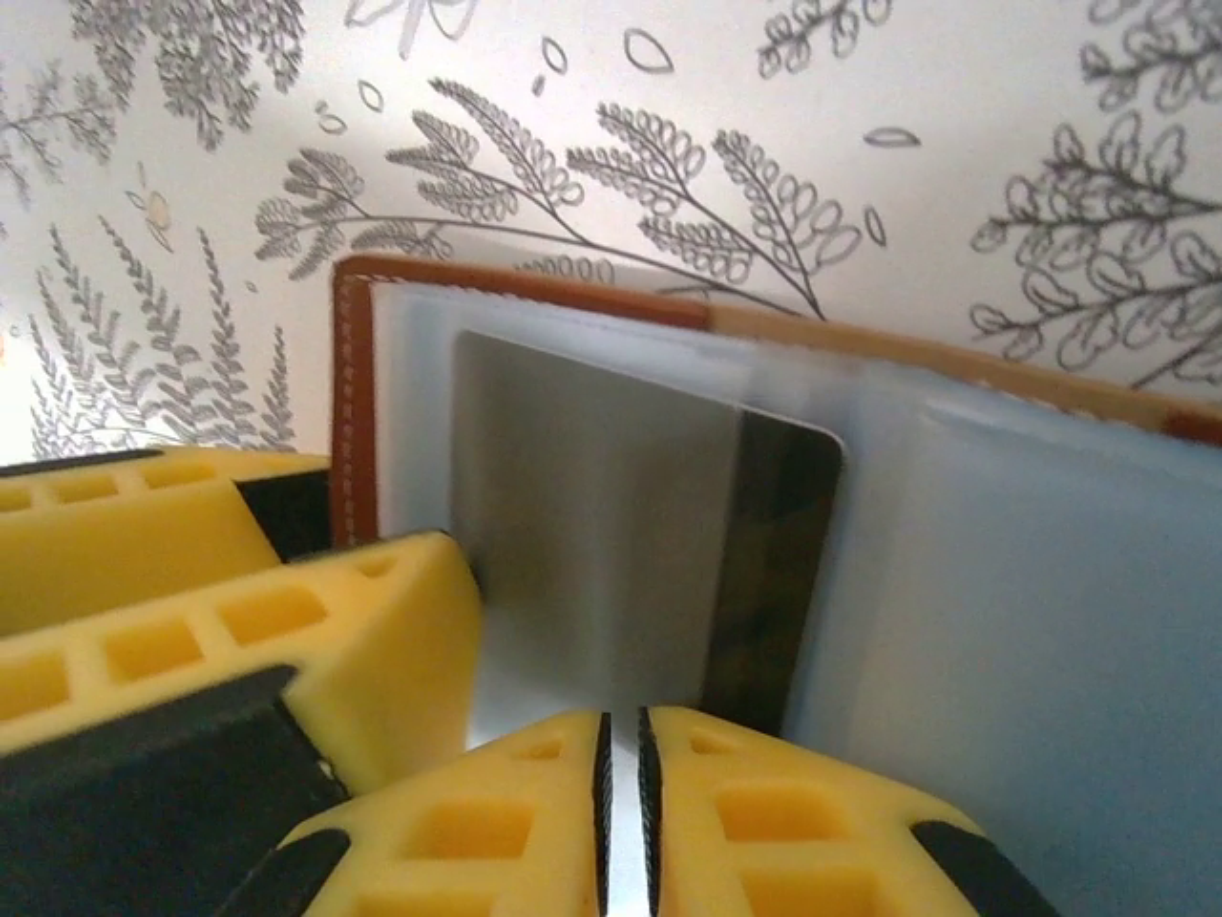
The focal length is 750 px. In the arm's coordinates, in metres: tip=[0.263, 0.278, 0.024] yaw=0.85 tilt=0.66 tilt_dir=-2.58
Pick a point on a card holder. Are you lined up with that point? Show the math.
Card holder: pixel (350, 381)
Spot straight below the gripper: (648, 722)
Error right in the image ≈ -0.049 m
Error up in the image ≈ 0.042 m
Image right, in the arm's axes = (cos(yaw), sin(yaw)) = (cos(0.85), sin(0.85)) = (0.660, 0.751)
Image up, in the arm's axes = (-sin(yaw), cos(yaw)) = (-0.751, 0.660)
Move = error right × image right + error up × image up = -0.049 × (0.660, 0.751) + 0.042 × (-0.751, 0.660) = (-0.064, -0.009) m
Target = tip + move = (0.263, 0.278) + (-0.064, -0.009) = (0.199, 0.269) m
Length of the move = √((-0.064)² + (-0.009)²) = 0.065 m
Lined up (within 0.02 m)? 0.065 ≥ 0.02, so no
